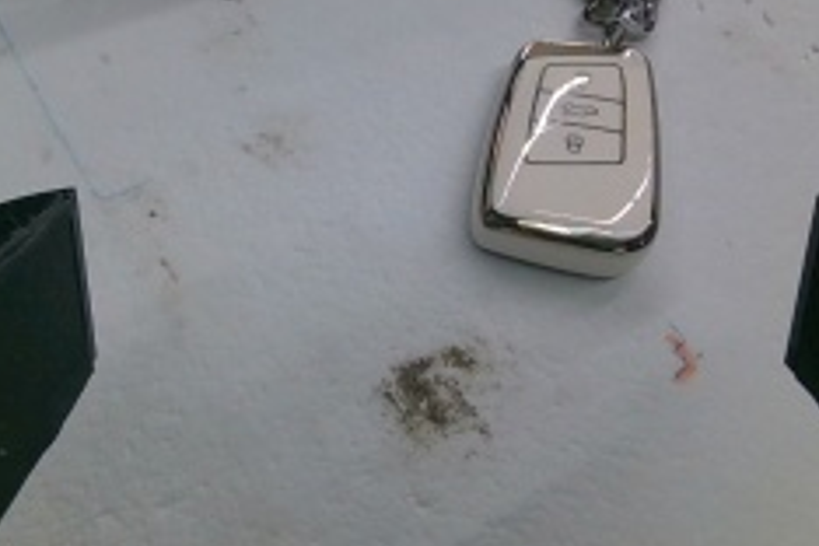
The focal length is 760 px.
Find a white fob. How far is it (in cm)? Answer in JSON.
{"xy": [568, 180], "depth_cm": 17.4}
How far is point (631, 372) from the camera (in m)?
0.166
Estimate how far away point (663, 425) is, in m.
0.160
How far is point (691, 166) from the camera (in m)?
0.200
